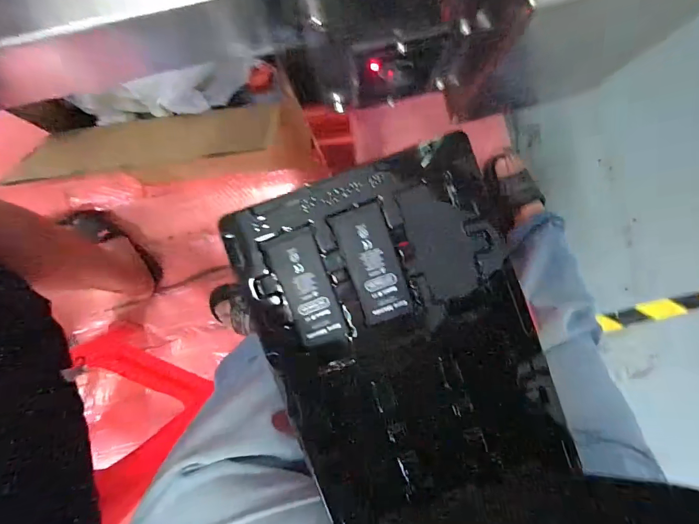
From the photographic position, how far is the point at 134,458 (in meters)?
0.617

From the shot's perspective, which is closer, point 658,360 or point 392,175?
point 392,175

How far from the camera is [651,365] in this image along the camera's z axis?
0.900 metres

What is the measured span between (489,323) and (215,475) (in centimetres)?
35.0

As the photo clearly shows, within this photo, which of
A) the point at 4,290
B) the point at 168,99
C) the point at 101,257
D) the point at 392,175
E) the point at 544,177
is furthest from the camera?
the point at 544,177

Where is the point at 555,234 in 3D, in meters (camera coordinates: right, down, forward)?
(0.403, -0.055, 0.744)

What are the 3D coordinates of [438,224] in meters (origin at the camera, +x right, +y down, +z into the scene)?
(0.078, -0.033, 0.338)

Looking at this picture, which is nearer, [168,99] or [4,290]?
[4,290]

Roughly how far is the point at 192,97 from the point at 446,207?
45.3 cm

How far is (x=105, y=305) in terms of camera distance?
0.985 metres

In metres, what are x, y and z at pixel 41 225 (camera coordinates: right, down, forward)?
(-0.516, -0.062, 0.691)

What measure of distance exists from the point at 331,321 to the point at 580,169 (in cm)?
81.0

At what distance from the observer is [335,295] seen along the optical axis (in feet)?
1.132

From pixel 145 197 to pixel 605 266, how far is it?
1.074 meters

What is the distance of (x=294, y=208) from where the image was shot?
0.338 m

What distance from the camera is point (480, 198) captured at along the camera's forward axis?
337mm

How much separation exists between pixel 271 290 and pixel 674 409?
3.366ft

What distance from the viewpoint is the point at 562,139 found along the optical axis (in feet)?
2.858

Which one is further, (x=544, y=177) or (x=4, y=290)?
(x=544, y=177)

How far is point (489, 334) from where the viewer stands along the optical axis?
1.080 feet

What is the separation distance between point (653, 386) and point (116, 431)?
127.3cm

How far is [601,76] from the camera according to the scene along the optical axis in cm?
78.1

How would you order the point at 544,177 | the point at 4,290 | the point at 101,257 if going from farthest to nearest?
the point at 544,177 > the point at 101,257 > the point at 4,290
